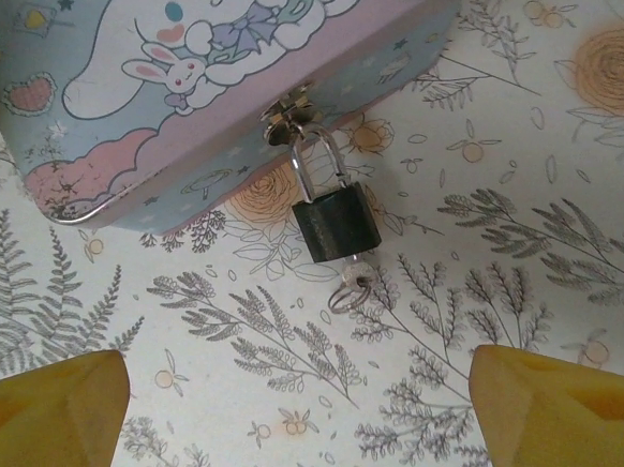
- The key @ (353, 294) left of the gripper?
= no
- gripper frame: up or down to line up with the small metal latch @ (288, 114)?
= up
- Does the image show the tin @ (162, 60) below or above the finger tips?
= above
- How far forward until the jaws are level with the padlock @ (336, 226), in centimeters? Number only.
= 8.3
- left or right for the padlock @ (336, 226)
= right
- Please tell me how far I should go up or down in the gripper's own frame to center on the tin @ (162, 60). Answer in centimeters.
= up: 5.8
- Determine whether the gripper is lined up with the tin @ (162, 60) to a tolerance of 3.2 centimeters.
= no
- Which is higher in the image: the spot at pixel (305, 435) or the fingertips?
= the fingertips
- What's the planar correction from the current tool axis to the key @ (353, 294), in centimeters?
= right: 2.7 / down: 4.4
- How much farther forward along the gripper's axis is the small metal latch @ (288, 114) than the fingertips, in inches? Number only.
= 3.1
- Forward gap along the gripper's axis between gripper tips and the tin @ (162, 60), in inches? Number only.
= 3.0
